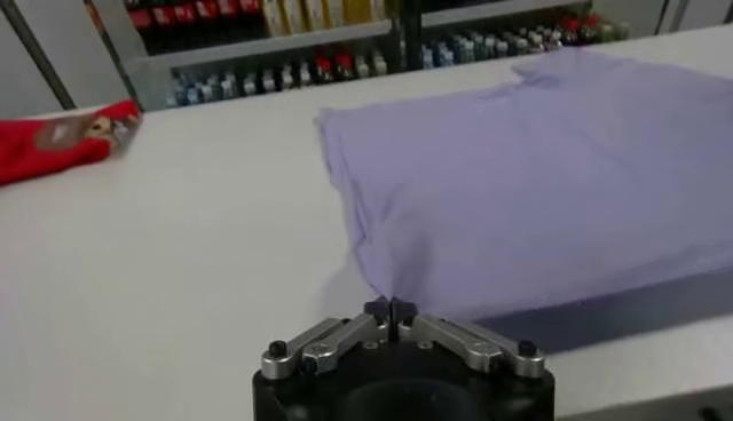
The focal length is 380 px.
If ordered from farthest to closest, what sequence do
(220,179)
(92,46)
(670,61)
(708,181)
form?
(92,46) → (670,61) → (220,179) → (708,181)

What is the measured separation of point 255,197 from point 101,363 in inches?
8.27

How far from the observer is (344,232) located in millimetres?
365

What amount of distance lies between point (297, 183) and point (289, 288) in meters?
0.156

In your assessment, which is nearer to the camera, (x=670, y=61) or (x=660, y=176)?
(x=660, y=176)

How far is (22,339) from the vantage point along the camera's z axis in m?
0.307

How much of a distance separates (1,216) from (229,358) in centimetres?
38.5

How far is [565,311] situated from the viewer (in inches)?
10.85

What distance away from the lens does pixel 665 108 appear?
0.484 m

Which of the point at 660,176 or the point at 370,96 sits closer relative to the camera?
the point at 660,176

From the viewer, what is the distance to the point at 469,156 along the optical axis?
0.443 m

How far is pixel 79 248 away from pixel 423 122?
42.6 centimetres

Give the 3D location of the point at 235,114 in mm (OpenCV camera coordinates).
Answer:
(-213, -165, 612)

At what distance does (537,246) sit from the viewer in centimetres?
32.5

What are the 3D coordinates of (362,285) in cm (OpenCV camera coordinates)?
(-0.4, 5.7, 31.3)

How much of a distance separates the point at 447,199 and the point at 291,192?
172mm

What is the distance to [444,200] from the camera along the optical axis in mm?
379

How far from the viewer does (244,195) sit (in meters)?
0.433

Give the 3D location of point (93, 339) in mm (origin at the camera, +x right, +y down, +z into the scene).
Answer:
(-218, 98, 298)

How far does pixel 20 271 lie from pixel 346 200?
0.330 m

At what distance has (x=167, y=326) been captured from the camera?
0.301 meters

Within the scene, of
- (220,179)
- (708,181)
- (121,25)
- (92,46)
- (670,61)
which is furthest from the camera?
(92,46)

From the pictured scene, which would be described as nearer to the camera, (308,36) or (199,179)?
(199,179)
